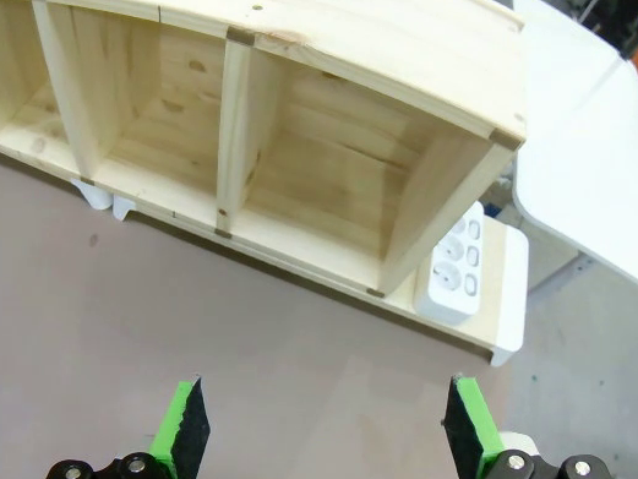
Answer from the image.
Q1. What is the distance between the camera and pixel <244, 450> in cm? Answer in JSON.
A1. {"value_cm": 44.4}

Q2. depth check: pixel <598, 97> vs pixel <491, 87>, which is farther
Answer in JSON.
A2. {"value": "pixel <598, 97>"}

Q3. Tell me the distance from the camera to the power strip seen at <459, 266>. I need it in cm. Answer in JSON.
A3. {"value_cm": 52.2}

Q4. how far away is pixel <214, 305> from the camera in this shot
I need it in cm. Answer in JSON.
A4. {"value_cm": 52.1}

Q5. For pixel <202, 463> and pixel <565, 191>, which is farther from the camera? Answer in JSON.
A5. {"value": "pixel <565, 191>"}

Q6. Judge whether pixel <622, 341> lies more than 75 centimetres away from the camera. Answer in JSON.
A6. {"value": true}

